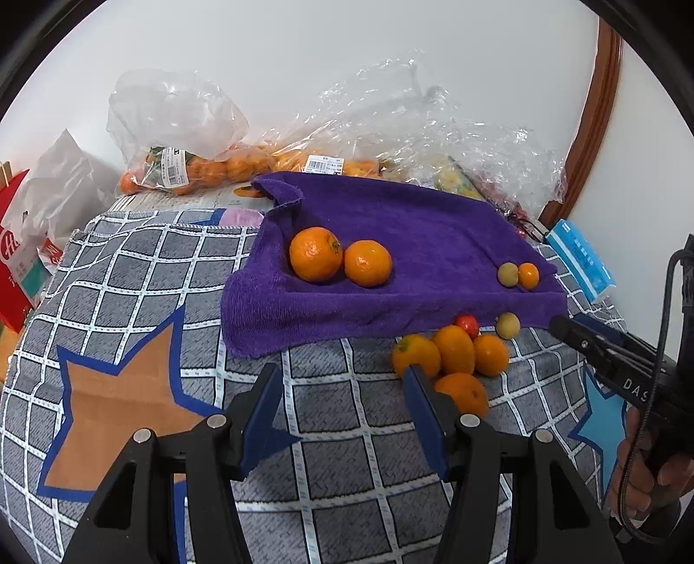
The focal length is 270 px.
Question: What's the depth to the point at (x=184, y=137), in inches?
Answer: 7.5 in

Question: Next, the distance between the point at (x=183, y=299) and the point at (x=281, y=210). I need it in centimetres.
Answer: 10.8 cm

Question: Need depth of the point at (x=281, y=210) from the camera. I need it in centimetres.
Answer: 20.9 cm

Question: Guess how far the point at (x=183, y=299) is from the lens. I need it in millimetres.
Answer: 182 mm

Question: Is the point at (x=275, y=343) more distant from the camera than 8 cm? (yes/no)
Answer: yes

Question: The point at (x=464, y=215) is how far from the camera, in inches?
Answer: 14.1 in

